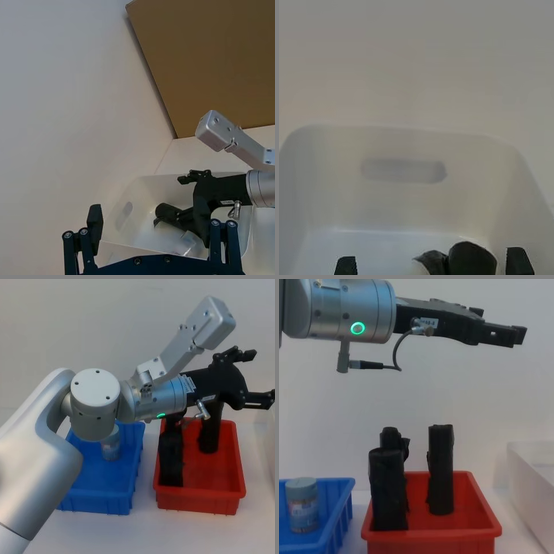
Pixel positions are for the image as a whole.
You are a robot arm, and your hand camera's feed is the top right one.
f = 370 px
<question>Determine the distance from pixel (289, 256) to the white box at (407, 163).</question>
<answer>124 millimetres</answer>
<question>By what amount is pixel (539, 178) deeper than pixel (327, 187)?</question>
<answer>74 millimetres</answer>
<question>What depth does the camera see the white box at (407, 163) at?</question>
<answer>324 millimetres</answer>
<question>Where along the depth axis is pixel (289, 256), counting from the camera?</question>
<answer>302 millimetres</answer>
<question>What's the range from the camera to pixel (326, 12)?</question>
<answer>299 millimetres</answer>
